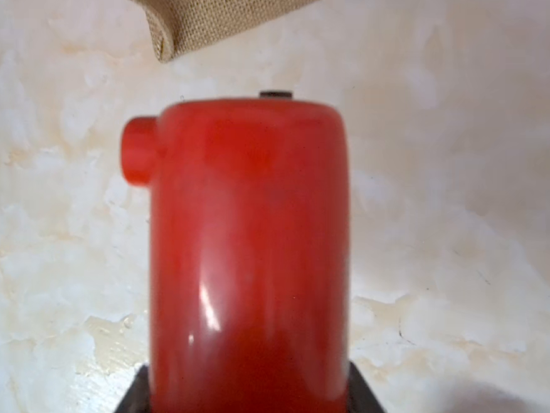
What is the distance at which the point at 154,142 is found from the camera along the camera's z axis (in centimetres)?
6.9

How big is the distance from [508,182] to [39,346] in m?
0.270

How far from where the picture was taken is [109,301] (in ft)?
0.804

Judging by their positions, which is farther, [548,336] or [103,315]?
[103,315]

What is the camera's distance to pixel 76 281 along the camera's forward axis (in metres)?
0.248

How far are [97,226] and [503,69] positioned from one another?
0.780 feet

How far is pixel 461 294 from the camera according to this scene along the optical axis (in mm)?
219

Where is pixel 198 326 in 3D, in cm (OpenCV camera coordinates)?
(-1.2, 1.7, 6.8)

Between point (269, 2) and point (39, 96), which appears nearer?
point (269, 2)

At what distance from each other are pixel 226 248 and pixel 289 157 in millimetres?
16

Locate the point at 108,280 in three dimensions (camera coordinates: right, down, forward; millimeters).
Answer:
(-98, 39, 245)

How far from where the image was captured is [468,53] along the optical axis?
22.0cm

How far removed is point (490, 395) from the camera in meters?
0.217

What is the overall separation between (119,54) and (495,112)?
21.6 centimetres

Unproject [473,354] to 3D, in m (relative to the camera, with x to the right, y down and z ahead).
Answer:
(0.094, 0.064, 0.218)

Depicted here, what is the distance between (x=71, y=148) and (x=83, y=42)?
6.4cm

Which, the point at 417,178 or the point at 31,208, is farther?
the point at 31,208

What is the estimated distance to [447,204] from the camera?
0.220 m

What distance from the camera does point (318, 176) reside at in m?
0.067

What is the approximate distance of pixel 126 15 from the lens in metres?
0.248
